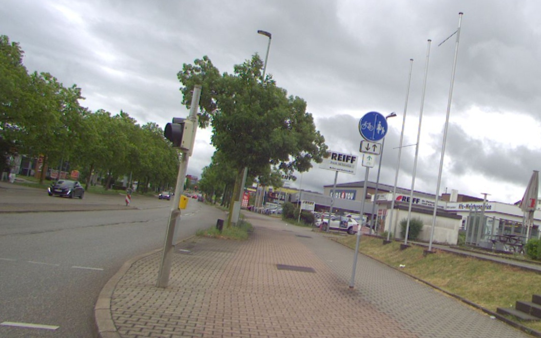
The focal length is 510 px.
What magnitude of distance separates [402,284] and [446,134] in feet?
23.6

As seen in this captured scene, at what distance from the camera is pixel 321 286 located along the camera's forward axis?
981 cm

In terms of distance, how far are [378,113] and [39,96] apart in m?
41.4

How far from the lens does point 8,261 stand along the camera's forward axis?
9.38 meters

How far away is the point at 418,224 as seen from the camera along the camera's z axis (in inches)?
1290

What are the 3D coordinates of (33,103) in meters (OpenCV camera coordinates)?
(-18.67, -4.97, 45.51)

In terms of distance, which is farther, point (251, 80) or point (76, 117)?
point (76, 117)

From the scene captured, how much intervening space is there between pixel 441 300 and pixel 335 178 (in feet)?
101

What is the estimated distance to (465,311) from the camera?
854 cm

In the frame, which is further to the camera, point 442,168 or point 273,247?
point 273,247

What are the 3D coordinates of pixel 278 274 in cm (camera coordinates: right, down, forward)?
(20, 220, 1097)

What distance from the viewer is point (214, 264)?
1122cm

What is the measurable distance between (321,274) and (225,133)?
12.1 metres

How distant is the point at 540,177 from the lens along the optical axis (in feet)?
80.0

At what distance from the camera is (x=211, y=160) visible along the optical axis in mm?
55486

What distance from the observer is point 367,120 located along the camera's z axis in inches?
399

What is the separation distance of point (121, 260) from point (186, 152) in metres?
4.17

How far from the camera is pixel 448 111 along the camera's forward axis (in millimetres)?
17001

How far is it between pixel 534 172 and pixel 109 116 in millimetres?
62776

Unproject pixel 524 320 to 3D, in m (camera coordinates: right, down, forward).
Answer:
(3.96, 2.28, 7.26)

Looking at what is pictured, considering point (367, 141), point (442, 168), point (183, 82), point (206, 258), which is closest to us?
point (367, 141)

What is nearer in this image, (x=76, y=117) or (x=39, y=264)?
(x=39, y=264)

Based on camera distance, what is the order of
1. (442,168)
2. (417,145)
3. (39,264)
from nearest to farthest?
1. (39,264)
2. (442,168)
3. (417,145)
